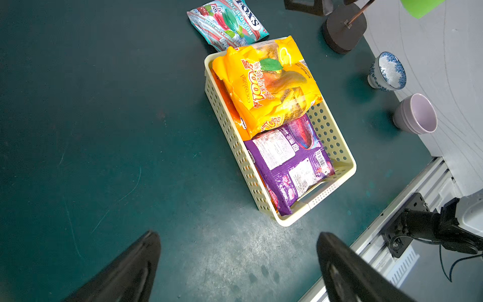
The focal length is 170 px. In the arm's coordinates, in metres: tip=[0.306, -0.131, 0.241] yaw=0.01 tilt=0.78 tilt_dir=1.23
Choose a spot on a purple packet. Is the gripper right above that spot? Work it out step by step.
Purple packet: at (287, 152)
Where the gripper would land: (199, 208)
Offset right in the picture ~ 0.142 m
Offset up in the picture ~ 0.090 m
Picture right, in the arm's axes = (cos(yaw), sin(yaw)) = (cos(0.01), sin(0.01)) = (1.000, 0.010)
Picture up, in the arm's axes = (-sin(yaw), cos(yaw)) = (-0.010, 1.000)
Move = offset right * picture right + offset up * picture up = 0.142 * (1.000, 0.010) + 0.090 * (-0.010, 1.000) = (0.141, 0.091) m
New position = tip + move = (0.306, -0.131) + (0.141, 0.091) = (0.447, -0.040) m
Distance to move = sqrt(0.141**2 + 0.091**2) = 0.168 m
Lined up (within 0.02 m)? 0.168 >= 0.02, so no
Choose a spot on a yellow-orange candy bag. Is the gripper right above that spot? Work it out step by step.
Yellow-orange candy bag: at (265, 76)
Where the gripper would land: (199, 208)
Offset right in the picture ~ 0.085 m
Offset up in the picture ~ 0.196 m
Picture right, in the arm's axes = (cos(yaw), sin(yaw)) = (cos(0.01), sin(0.01)) = (1.000, 0.010)
Picture up, in the arm's axes = (-sin(yaw), cos(yaw)) = (-0.010, 1.000)
Move = offset right * picture right + offset up * picture up = 0.085 * (1.000, 0.010) + 0.196 * (-0.010, 1.000) = (0.083, 0.197) m
New position = tip + move = (0.306, -0.131) + (0.083, 0.197) = (0.389, 0.066) m
Distance to move = sqrt(0.083**2 + 0.197**2) = 0.214 m
Lined up (within 0.02 m)? 0.214 >= 0.02, so no
